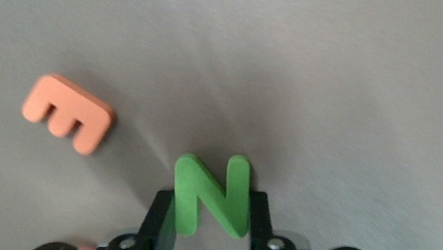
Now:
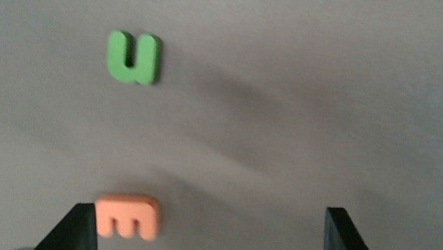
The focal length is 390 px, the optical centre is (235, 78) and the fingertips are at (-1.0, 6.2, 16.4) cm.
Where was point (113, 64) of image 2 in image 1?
out of view
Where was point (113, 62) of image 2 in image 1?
out of view
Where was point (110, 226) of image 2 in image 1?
[43, 112]
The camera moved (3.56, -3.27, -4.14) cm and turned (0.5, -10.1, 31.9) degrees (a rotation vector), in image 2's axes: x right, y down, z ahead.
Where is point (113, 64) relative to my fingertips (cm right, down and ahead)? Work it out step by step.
In image 1: out of view, so can't triangulate
Depth by eye: about 18.8 cm
Right of the camera = (x - centre x) * depth / focal length = (113 - 235) * 18.8 / 390 = -5.9 cm
Down from the camera = (y - centre y) * depth / focal length = (64 - 78) * 18.8 / 390 = -0.7 cm
From the fingertips = (right, down, depth) - fingertips = (-5.9, -0.7, 18.8) - (-1.0, 6.2, 16.4) = (-4.9, -6.9, 2.4) cm
Would the fingertips close on that exact spot? no
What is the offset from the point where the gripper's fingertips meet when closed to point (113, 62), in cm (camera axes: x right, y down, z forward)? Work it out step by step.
In image 1: out of view, so can't triangulate
Depth by eye: about 18.8 cm
Right of the camera = (x - centre x) * depth / focal length = (113 - 235) * 18.8 / 390 = -5.9 cm
Down from the camera = (y - centre y) * depth / focal length = (62 - 78) * 18.8 / 390 = -0.8 cm
From the fingertips = (right, down, depth) - fingertips = (-5.9, -0.8, 18.8) - (-1.0, 6.2, 16.4) = (-4.9, -7.0, 2.4) cm
Would the fingertips close on that exact spot? no
